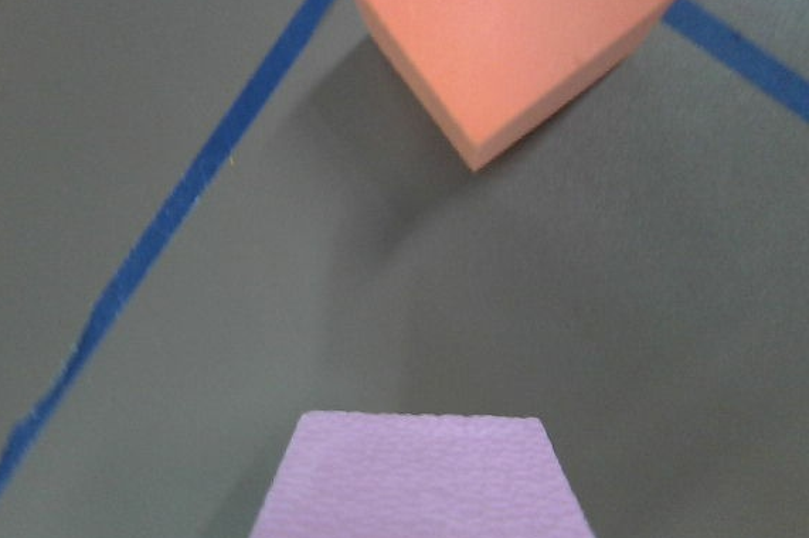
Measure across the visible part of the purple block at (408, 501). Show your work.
Actual size ≈ 5.3 cm
Endpoints: (265, 501), (577, 501)
Apparent size = 577 − 265 = 312 px
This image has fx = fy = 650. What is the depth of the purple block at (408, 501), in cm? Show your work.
Distance from the camera = focal length × actual size ÷ apparent size = 650 × 5.3 ÷ 312 = 11.0 cm
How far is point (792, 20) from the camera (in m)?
0.205
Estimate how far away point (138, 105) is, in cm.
24.4
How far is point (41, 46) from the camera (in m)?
0.250
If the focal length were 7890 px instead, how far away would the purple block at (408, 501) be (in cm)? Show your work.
Distance from the camera = focal length × actual size ÷ apparent size = 7890 × 5.3 ÷ 312 = 134.0 cm
